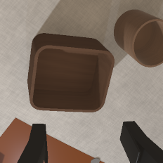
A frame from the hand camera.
What is the distance between the mug at (147,39) and the point at (126,59), measured point to point?
[A] 5.4 centimetres
[B] 3.8 centimetres
[C] 2.7 centimetres
[D] 7.5 centimetres

[A]

Check if the coin at (95,161) is closer to camera than the point at (126,59).
[A] No
[B] Yes

[A]

Check if the mug at (147,39) is closer to camera than the point at (38,13).
[A] Yes
[B] No

[B]

What's the distance to the bin at (68,73) from the camera position?
[A] 45.6 centimetres
[B] 25.4 centimetres
[C] 81.9 centimetres

[A]

If you stretched a string from the point at (38,13) straight to the bin at (68,73), how long would it be?
[A] 11.8 centimetres
[B] 7.1 centimetres
[C] 19.6 centimetres

[A]

What is the Euclidean distance between the point at (1,93) and the coin at (95,161)?
[A] 11.6 centimetres
[B] 26.6 centimetres
[C] 17.5 centimetres
[D] 40.2 centimetres

[B]

